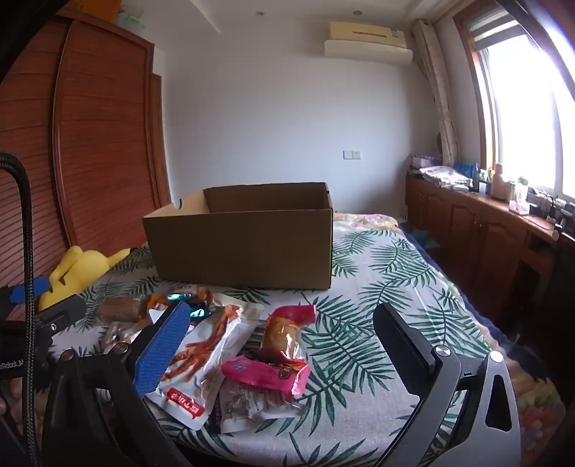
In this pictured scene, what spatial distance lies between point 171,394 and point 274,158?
6.893 feet

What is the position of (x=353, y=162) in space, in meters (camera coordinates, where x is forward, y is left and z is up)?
(1.984, -0.699, 0.732)

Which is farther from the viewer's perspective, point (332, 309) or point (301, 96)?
point (301, 96)

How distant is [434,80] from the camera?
1.254m

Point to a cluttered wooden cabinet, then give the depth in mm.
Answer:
(467, 223), 1062 mm

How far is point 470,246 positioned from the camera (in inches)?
40.78

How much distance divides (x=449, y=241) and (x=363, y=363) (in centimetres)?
161.6

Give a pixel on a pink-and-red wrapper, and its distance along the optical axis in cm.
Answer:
(277, 359), 18.0 cm

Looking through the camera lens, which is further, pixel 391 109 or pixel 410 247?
pixel 391 109

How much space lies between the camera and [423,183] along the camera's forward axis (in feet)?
5.314

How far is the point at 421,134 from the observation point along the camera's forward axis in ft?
5.799

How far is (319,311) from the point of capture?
0.274 meters

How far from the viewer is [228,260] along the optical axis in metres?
0.318

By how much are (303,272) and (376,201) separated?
6.799 feet

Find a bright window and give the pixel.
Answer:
[521,118]

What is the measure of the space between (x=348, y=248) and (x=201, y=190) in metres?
0.370

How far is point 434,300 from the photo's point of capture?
253mm

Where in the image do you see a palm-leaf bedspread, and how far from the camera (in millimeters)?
(395, 287), 300 millimeters

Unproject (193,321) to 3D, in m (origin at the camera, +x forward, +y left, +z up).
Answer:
(0.245, 0.108, -0.102)

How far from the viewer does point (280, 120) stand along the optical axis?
1891 millimetres

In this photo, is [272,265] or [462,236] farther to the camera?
[462,236]
